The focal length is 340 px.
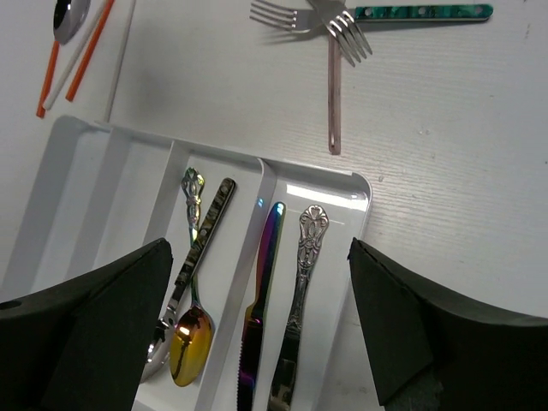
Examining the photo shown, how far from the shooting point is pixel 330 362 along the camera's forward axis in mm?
288

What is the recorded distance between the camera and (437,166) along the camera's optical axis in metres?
0.286

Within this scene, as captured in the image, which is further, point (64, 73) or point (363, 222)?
point (64, 73)

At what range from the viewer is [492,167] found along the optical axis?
0.273m

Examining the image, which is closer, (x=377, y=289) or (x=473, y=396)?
(x=473, y=396)

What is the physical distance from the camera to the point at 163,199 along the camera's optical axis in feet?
1.096

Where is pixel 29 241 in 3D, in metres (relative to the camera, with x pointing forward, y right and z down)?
(0.379, -0.280, 0.036)

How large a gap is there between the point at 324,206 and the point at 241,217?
0.263 ft

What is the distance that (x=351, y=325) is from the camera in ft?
0.944

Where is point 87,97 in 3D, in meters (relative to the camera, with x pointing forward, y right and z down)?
(0.413, -0.232, -0.141)

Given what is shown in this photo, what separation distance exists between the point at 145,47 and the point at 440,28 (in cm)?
32.1

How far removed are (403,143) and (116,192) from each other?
0.305 m

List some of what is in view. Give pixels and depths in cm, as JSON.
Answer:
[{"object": "pink-handled fork", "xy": [334, 95], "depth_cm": 31.7}, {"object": "teal-handled fork", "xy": [419, 13], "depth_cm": 29.6}]

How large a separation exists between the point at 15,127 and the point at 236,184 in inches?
13.32

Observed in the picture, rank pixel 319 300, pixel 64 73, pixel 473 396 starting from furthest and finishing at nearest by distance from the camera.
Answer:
pixel 64 73
pixel 319 300
pixel 473 396

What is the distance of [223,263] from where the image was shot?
0.325 m

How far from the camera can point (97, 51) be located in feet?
1.375

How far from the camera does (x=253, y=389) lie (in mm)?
301
